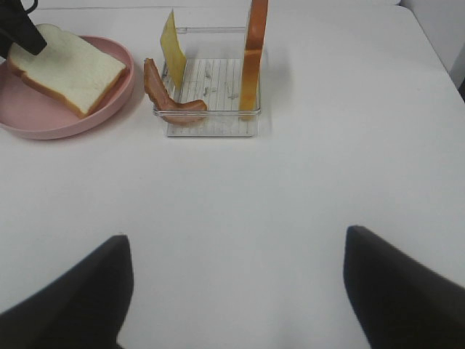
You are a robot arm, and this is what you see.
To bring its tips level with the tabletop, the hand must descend 0.24 metres.
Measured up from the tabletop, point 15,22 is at 0.13 metres.
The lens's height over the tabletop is 0.35 metres.
